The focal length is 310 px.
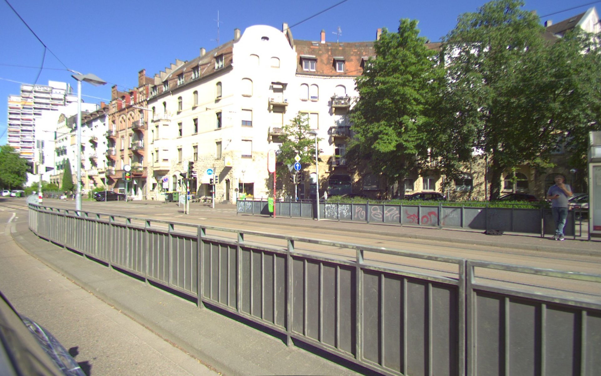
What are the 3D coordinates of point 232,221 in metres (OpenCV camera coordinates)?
(-3.20, 1.68, 15.63)

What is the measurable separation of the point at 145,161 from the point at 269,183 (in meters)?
24.4

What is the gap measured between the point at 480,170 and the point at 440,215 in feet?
92.6

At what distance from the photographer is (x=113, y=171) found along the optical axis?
186 ft

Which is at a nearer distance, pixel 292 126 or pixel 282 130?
pixel 292 126

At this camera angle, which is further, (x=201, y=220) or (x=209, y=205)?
(x=209, y=205)

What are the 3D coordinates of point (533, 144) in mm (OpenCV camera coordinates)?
(14377, -2483, 18883)

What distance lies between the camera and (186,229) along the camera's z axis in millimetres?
12341

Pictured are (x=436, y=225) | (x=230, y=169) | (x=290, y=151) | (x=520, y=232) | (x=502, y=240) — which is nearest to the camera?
(x=502, y=240)

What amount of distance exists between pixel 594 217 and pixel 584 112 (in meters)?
9.50

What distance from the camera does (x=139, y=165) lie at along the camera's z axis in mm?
50687

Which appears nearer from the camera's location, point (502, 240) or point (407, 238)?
point (502, 240)

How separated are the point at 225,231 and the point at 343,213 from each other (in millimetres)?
5081

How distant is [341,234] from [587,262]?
6329 millimetres

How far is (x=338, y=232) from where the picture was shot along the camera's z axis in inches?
450

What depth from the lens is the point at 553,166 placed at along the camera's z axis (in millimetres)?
28093

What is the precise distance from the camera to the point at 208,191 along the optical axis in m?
38.7

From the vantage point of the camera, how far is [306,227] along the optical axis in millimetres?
12524

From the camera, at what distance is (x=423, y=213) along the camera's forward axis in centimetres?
1141

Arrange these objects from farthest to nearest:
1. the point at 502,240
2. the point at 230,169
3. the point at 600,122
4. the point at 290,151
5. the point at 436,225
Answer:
the point at 230,169 → the point at 290,151 → the point at 600,122 → the point at 436,225 → the point at 502,240

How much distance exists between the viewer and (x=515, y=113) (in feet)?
61.7

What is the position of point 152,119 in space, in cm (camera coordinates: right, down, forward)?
(-2208, -1002, 4801)

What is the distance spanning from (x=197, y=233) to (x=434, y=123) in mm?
16735
